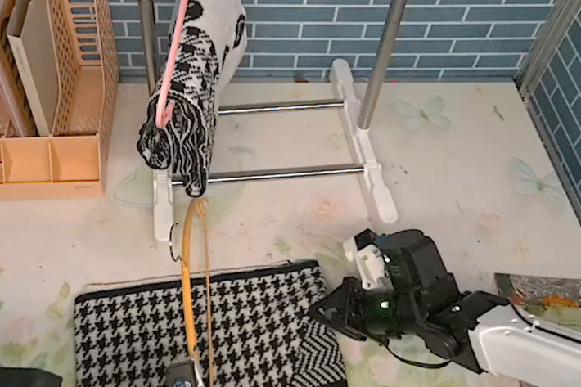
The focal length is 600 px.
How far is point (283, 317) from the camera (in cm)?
87.0
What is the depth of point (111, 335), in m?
0.875
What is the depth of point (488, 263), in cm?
98.7
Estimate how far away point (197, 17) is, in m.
0.862
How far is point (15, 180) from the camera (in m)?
1.040
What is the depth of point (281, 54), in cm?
122.8
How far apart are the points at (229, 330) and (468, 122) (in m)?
0.646
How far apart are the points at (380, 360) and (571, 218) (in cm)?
45.0
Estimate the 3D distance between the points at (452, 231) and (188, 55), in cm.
56.3
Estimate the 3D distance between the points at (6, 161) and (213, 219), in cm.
36.6
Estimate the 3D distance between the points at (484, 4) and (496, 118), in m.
0.225
